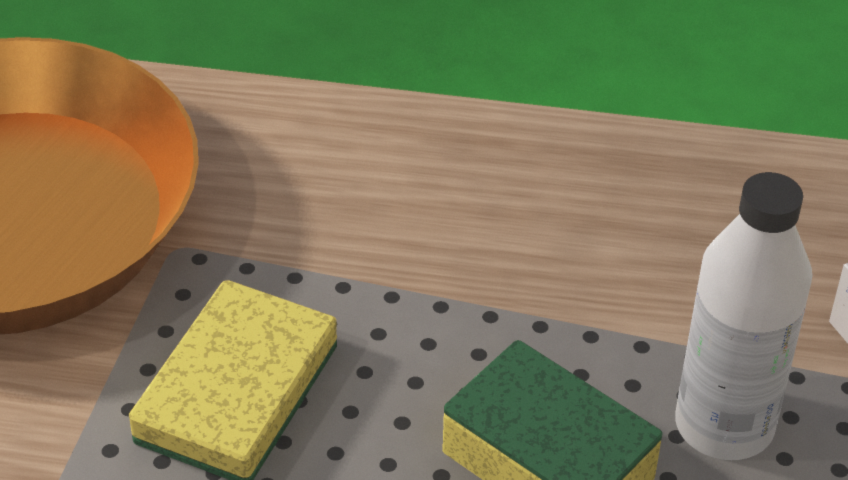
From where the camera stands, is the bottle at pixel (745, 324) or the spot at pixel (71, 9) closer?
The bottle at pixel (745, 324) is nearer the lens.
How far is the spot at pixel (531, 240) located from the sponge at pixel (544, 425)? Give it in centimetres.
I get 18 centimeters.
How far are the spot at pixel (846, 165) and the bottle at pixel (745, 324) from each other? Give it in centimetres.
28 centimeters or so.
